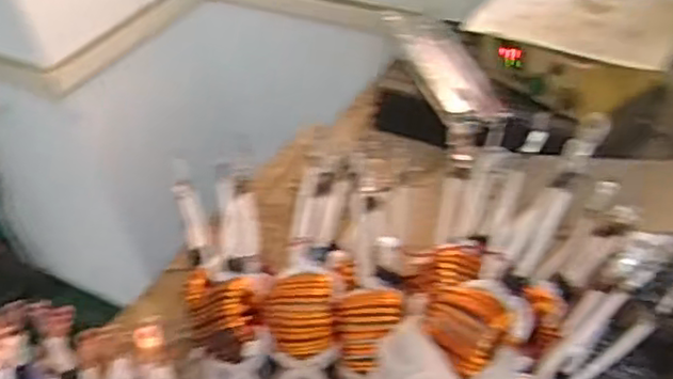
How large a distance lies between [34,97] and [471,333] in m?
1.11

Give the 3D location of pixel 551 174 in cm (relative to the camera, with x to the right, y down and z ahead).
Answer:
(19.4, -1.3, 61.9)

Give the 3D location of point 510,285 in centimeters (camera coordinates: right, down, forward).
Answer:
(14.4, 8.0, 56.6)

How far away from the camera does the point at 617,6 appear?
0.92 metres

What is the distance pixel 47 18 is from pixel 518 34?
2.731 ft

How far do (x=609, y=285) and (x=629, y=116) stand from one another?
457mm

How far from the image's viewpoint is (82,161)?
1450 mm

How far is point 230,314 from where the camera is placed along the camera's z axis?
68.4 centimetres

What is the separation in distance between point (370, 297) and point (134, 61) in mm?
905

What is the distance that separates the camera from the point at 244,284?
2.320 feet

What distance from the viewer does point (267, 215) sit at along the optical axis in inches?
36.91

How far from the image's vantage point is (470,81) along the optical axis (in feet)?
3.31

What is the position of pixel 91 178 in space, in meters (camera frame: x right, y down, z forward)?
(-0.486, -0.017, 1.468)

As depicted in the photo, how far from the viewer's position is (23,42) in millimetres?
1279

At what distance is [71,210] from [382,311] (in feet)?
3.60

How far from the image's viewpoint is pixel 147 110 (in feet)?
4.66

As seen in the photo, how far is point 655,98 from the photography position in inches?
38.93
